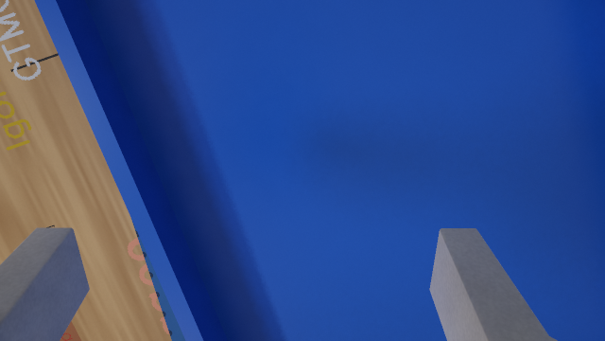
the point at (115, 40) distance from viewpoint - 7.1 inches
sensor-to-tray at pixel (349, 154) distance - 7.7 inches
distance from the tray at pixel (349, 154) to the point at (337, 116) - 0.7 inches
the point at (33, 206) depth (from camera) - 7.8 inches
